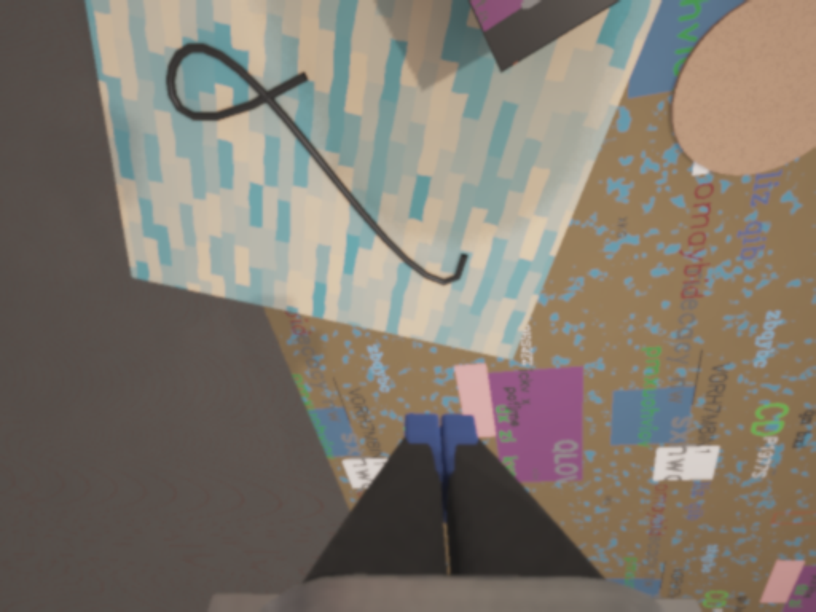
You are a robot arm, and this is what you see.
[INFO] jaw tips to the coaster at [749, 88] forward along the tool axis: 16.7 cm
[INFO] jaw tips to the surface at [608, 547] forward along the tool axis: 20.0 cm
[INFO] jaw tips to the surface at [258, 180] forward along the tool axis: 20.3 cm
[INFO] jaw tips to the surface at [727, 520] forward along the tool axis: 18.5 cm
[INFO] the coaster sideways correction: 16.4 cm right
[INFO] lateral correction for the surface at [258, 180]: 9.9 cm left
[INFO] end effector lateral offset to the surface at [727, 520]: 28.2 cm right
